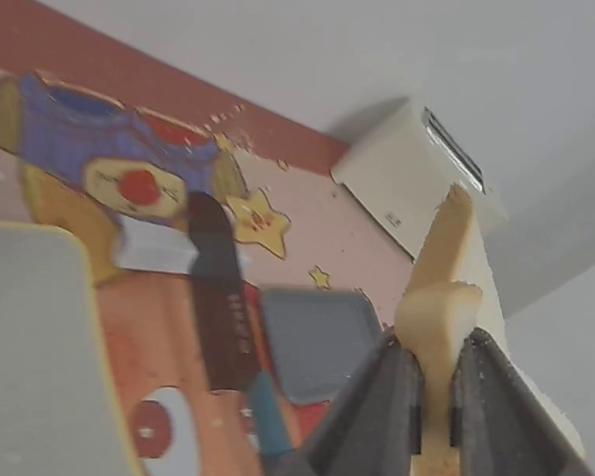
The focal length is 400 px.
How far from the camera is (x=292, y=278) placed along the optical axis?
1.080 feet

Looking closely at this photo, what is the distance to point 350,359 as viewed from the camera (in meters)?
0.338

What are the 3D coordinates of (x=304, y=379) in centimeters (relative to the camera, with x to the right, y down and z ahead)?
(0.2, 10.1, 29.8)

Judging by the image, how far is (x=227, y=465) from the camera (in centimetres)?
23.6

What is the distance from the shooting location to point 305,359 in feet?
0.999

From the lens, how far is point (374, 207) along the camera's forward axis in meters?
0.441

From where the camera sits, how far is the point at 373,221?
0.437 m

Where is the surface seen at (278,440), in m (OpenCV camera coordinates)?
(-0.017, 0.130, 0.266)

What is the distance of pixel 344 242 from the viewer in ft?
1.288

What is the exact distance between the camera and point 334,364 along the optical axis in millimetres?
324

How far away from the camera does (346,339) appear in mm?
341
